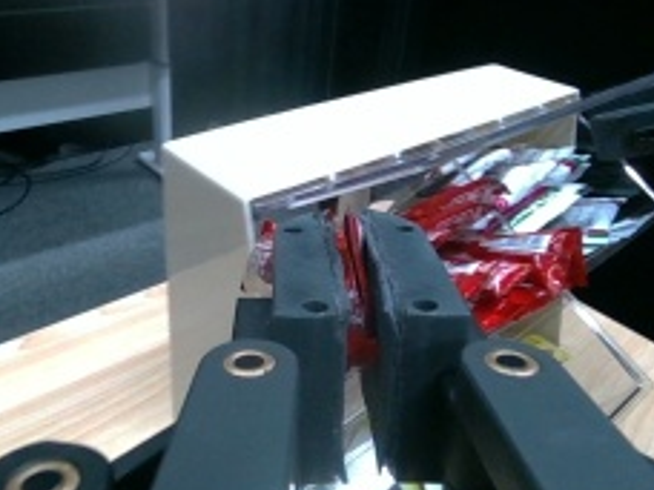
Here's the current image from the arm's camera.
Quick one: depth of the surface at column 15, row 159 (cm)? It's roughly 206.4 centimeters from the lens.
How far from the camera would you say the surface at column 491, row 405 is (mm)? That's 65 millimeters.
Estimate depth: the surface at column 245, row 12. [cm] 223.1 centimeters, roughly.
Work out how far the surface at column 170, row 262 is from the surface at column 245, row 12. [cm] 212.4 centimeters or so.
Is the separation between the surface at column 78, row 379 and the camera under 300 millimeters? no
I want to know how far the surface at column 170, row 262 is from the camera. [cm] That's 30.1 centimeters.
